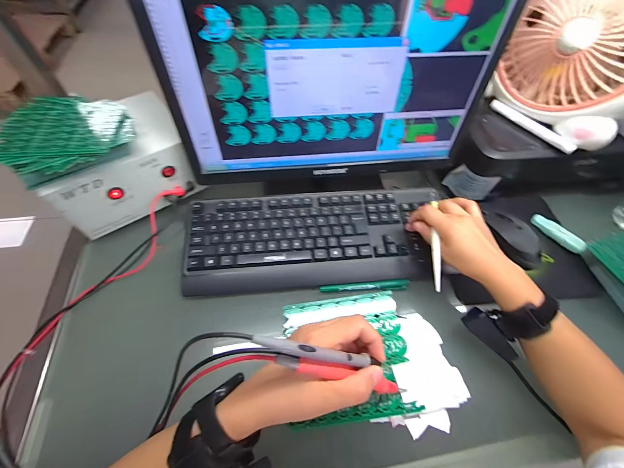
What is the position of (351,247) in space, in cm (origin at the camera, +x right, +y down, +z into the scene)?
(6.1, 2.1, 43.8)

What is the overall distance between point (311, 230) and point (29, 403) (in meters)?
0.419

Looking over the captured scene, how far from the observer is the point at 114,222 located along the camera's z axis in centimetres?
44.5

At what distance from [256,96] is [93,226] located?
323 mm

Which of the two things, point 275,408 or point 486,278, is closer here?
point 275,408

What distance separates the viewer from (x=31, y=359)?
1.188 ft

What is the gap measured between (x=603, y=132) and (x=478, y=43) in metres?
0.242

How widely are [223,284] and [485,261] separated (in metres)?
0.365

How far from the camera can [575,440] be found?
12.73 inches

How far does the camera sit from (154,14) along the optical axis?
0.293m

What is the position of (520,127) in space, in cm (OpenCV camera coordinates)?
(35.3, -18.1, 47.4)

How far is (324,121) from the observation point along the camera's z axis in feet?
1.334

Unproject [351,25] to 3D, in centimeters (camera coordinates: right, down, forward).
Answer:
(4.5, -23.9, 32.0)

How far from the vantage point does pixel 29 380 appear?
35.0cm

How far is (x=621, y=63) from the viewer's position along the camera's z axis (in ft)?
1.195

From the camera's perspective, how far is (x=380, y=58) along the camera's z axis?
353 mm

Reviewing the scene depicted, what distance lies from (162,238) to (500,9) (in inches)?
21.73

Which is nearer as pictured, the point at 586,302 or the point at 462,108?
the point at 462,108

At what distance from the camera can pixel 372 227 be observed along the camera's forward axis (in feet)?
1.531

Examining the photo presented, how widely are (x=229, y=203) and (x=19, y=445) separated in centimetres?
38.1

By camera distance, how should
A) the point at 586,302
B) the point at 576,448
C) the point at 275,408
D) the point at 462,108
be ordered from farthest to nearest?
the point at 586,302, the point at 462,108, the point at 576,448, the point at 275,408

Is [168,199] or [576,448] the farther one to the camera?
[168,199]

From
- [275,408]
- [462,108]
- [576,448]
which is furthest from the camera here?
[462,108]
